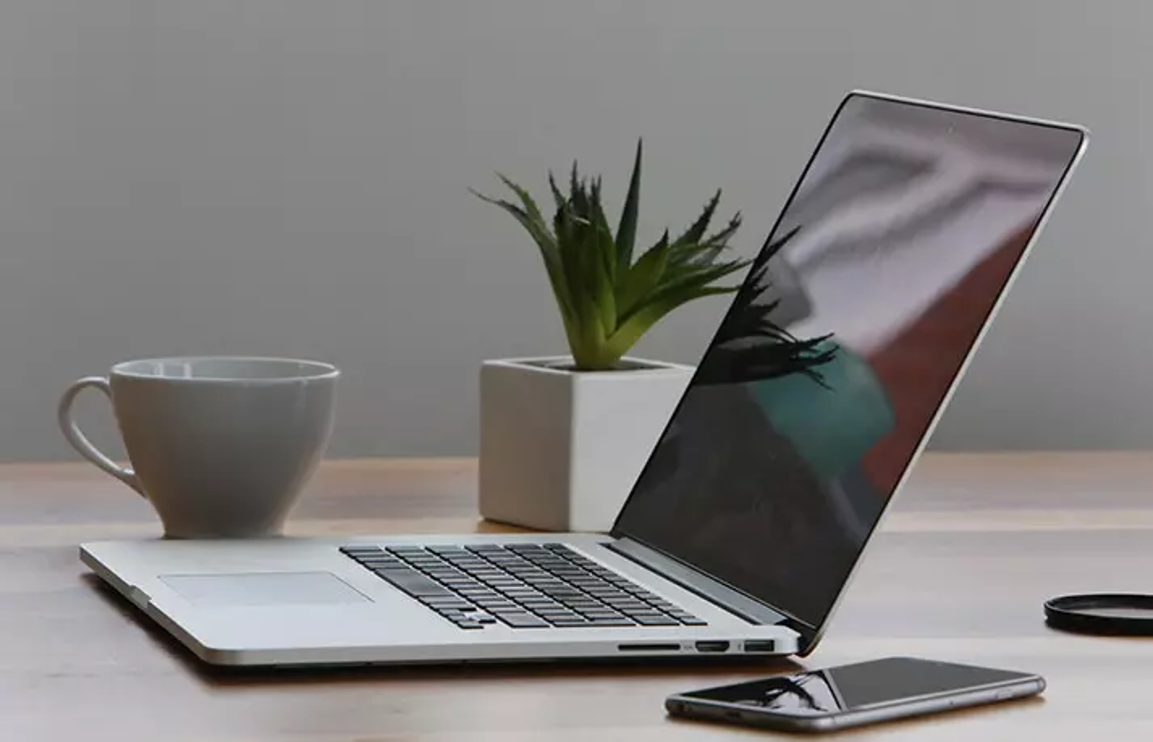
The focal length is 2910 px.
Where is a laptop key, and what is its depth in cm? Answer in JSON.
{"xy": [413, 582], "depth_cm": 114.3}
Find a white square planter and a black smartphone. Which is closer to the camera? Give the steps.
White square planter: at (570, 438), depth ~ 132.9 cm
Black smartphone: at (856, 695), depth ~ 99.6 cm
Compare the depths: 99.6 < 132.9
Closer: black smartphone
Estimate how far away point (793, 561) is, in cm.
111.7
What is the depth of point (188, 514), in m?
1.274
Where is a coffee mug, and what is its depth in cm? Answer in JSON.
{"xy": [214, 438], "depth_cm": 126.1}
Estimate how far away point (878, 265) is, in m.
1.181
